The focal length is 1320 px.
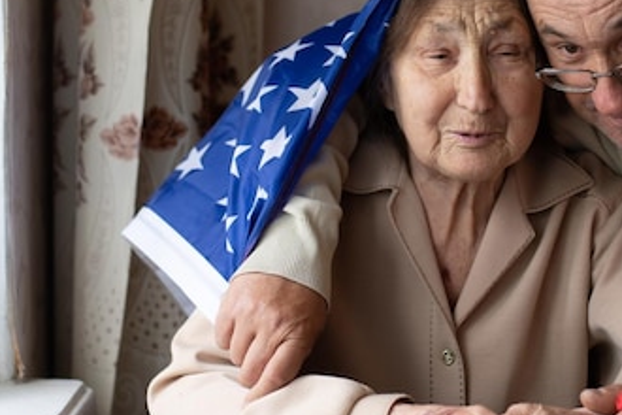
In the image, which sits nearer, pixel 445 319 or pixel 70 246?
pixel 445 319

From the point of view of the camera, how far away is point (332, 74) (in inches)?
63.4

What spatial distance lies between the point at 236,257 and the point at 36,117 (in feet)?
1.73

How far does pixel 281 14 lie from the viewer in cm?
220

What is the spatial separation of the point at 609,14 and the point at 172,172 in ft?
2.05

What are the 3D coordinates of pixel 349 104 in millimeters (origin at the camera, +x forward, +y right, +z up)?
(1783, 52, 139)

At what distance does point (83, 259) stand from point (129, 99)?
243mm

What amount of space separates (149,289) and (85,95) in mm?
308

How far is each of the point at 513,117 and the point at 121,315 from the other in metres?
0.66

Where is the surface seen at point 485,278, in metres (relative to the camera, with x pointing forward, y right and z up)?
(1.68, 0.22, -0.09)

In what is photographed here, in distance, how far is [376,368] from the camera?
5.55 feet

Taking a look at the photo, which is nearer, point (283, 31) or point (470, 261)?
point (470, 261)

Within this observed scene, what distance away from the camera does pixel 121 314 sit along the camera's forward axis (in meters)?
1.91

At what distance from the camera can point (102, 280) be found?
6.29 feet

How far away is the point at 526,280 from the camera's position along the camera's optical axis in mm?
1692

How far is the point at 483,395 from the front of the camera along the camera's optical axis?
66.3 inches

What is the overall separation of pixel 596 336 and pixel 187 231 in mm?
545

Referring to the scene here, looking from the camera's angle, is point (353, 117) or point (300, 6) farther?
point (300, 6)

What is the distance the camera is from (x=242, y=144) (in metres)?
1.67

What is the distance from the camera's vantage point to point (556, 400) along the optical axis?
1.70 m

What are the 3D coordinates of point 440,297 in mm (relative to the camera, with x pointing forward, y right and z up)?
(1676, 164, -114)
